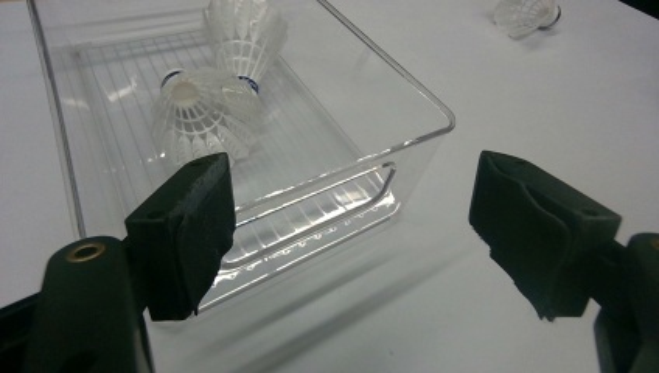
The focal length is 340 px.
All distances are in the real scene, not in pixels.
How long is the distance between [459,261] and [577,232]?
0.455 ft

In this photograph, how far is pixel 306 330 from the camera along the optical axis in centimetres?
16.7

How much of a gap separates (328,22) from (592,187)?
287 mm

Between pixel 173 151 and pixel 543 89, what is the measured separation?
345mm

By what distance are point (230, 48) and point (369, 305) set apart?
18.8cm

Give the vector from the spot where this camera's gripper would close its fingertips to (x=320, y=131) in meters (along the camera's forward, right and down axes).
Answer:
(0.145, -0.011, -0.037)

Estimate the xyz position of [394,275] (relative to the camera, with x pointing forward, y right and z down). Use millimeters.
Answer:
(190, 36, 50)

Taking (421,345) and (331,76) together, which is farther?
(331,76)

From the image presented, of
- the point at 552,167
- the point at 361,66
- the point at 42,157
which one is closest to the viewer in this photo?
the point at 42,157

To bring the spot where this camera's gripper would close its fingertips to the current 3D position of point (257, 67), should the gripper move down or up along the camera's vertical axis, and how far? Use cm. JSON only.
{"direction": "up", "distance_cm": 7.9}

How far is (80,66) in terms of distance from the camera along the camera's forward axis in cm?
26.3

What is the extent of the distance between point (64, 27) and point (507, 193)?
14.65 inches

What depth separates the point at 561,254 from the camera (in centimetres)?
7.3

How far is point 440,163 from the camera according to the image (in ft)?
0.82

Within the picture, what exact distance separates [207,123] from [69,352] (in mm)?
199

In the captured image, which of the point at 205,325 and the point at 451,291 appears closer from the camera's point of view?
the point at 205,325

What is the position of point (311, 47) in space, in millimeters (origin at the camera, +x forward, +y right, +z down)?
(323, -17, -134)

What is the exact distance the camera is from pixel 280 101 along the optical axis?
26.7 centimetres

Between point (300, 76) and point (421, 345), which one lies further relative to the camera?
point (300, 76)

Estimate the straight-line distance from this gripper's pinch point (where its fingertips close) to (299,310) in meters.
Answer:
0.10

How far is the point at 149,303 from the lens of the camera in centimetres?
7.3

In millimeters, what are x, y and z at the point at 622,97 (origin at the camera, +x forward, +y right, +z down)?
(348, 304, -93)

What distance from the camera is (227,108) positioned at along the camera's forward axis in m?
0.23

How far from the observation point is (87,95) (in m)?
0.24

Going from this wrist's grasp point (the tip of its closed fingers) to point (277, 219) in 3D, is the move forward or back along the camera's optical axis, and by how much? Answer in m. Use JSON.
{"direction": "forward", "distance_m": 0.093}

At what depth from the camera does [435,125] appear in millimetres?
277

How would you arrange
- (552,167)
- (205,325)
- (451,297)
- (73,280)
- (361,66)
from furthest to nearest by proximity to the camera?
(361,66), (552,167), (451,297), (205,325), (73,280)
